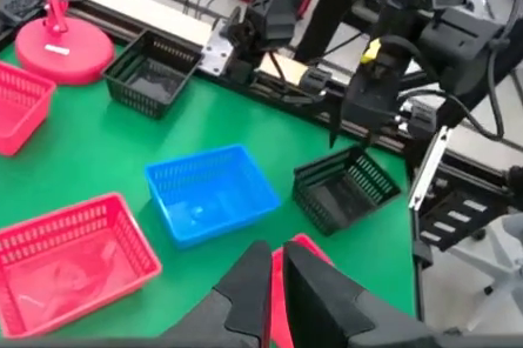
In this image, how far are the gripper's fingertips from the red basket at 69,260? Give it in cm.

39.2 cm

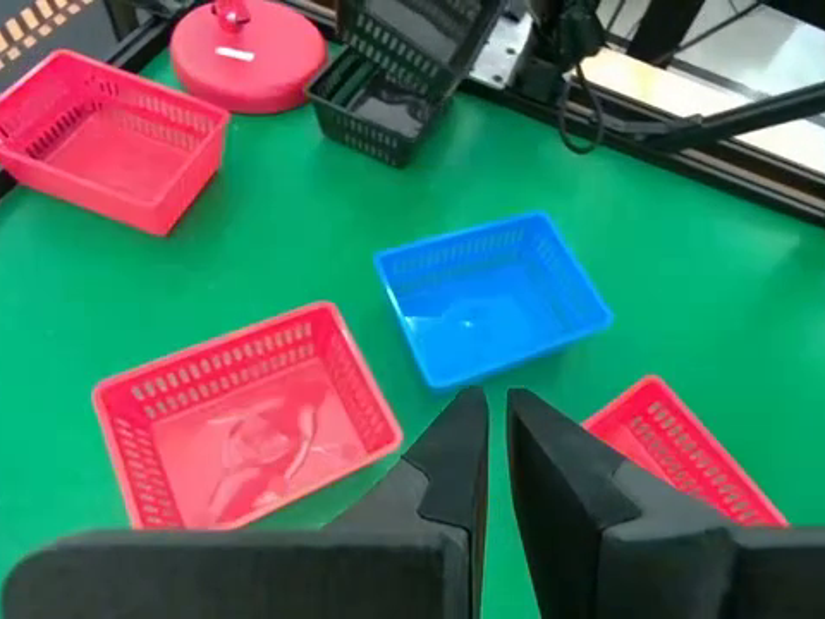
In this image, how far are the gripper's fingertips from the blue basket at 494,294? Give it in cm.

36.4 cm

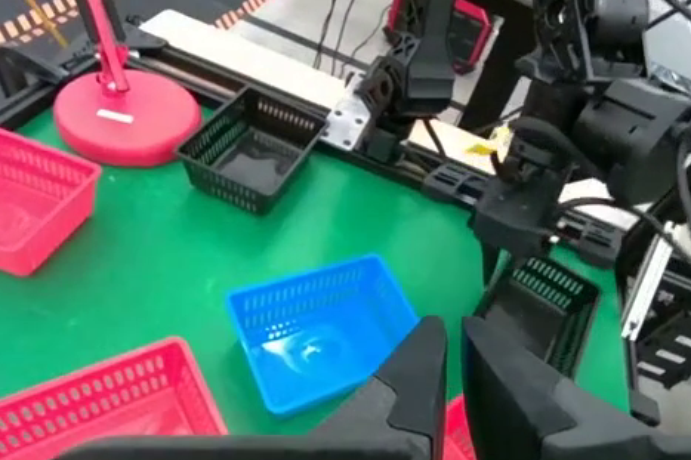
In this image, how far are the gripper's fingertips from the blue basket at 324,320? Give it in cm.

37.3 cm

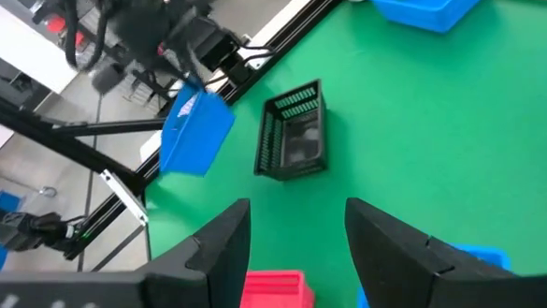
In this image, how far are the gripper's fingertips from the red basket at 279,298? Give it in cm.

31.8 cm

